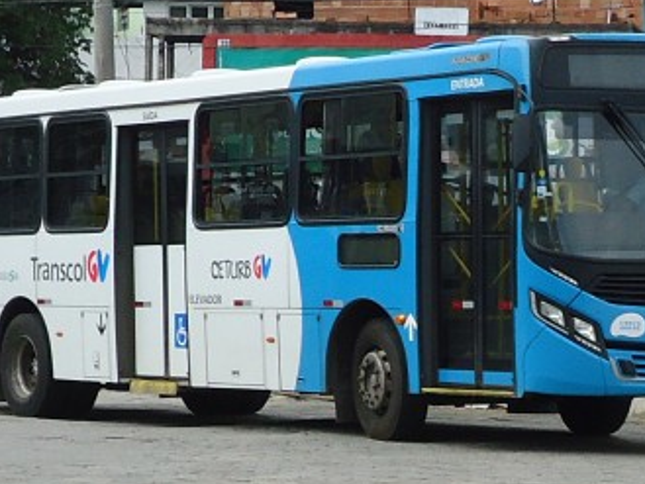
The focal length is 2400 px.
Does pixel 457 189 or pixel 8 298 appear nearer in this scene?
pixel 457 189

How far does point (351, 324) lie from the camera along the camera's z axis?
19.2m

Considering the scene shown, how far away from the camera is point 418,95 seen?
1844 cm

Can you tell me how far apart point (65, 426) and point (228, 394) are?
230cm

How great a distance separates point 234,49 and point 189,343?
77.8ft

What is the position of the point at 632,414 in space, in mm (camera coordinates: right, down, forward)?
(2991, 1666, 23138)

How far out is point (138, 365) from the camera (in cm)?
2191

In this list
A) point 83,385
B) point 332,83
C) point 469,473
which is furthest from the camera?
point 83,385

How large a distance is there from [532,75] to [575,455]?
2846 mm

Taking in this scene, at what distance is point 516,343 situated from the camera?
17500mm

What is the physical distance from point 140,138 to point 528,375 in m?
5.85

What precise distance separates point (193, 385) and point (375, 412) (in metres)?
2.66

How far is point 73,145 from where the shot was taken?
900 inches

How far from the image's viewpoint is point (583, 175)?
1751cm

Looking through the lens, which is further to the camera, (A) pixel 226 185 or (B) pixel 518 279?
(A) pixel 226 185

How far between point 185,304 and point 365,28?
107ft

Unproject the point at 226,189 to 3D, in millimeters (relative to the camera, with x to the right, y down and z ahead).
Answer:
(-829, -457, 20729)

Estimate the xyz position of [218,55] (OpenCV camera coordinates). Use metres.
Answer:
(-1.90, -3.41, 44.01)

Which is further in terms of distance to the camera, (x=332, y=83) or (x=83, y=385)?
(x=83, y=385)

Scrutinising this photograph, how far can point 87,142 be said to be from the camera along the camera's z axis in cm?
2263

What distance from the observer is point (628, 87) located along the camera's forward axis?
17.8 metres

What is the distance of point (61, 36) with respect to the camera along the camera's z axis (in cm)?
5549

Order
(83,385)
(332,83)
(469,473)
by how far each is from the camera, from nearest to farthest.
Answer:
(469,473)
(332,83)
(83,385)
